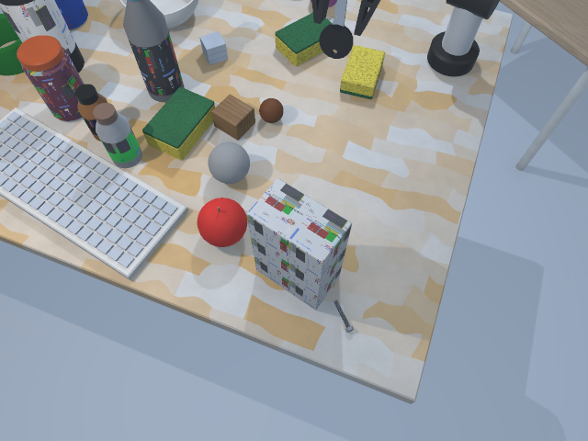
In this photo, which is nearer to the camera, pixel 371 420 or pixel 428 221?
pixel 428 221

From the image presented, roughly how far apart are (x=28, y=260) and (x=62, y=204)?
826mm

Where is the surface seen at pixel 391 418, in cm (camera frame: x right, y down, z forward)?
(24.4, 49.4, 117.6)

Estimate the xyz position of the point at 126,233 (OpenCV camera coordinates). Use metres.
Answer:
(-0.236, 0.019, 0.664)

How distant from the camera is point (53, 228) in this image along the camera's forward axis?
0.673m

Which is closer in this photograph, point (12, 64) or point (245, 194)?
point (245, 194)

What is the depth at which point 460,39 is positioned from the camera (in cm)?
77.7

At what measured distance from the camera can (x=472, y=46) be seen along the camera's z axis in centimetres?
81.7

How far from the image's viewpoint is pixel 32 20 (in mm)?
717

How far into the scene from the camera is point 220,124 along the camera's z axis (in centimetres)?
75.8

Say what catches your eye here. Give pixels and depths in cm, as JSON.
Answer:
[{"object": "jar", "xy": [51, 74], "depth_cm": 69.0}, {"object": "block", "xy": [214, 48], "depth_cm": 81.5}]

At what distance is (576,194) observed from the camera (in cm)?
148.6

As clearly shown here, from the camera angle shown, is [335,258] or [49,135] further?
[49,135]

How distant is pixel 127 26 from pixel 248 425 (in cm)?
93.6

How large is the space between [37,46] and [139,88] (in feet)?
0.554

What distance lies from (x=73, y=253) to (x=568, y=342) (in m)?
1.240

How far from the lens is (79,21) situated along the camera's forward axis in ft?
2.874

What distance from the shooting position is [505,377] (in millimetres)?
1223
